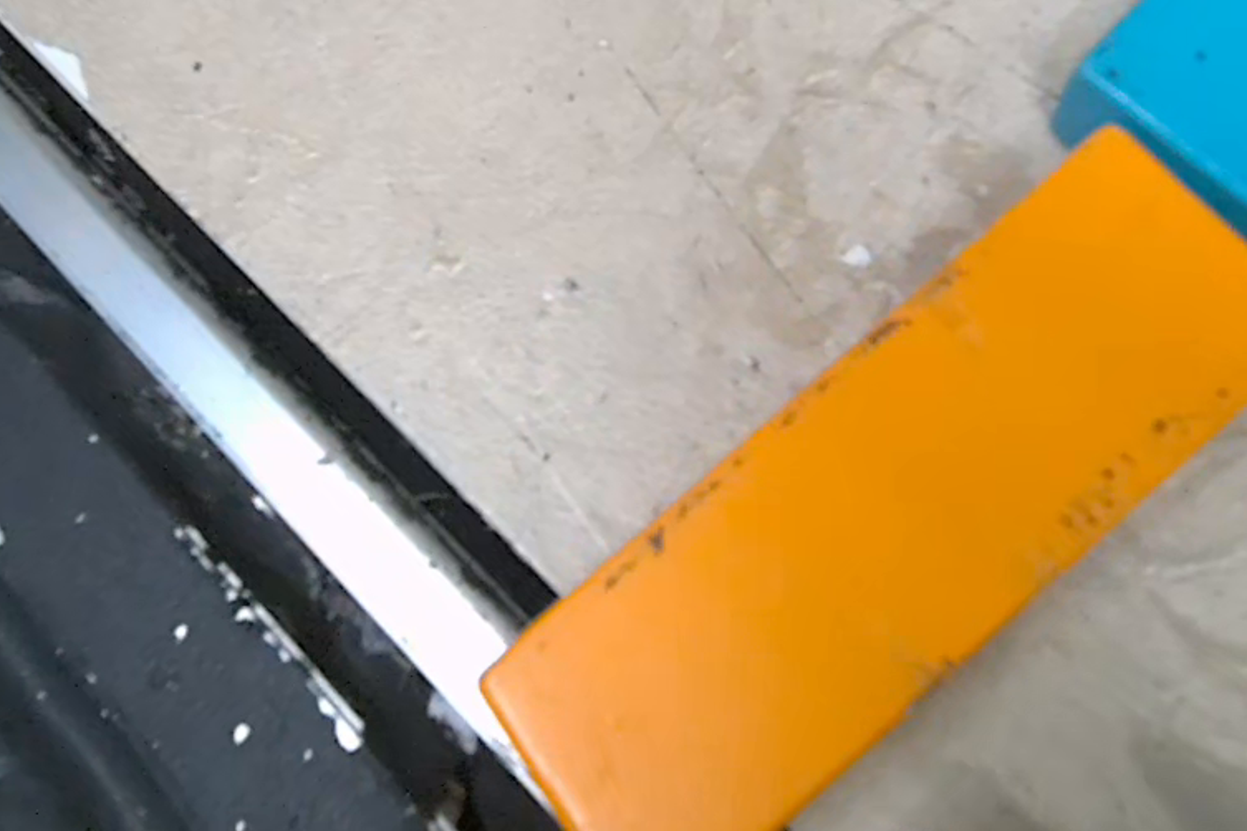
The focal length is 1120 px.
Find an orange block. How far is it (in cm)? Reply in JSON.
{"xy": [962, 454], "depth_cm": 11.1}
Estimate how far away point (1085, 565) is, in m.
0.120
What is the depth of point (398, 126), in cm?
15.0
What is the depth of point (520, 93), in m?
0.149
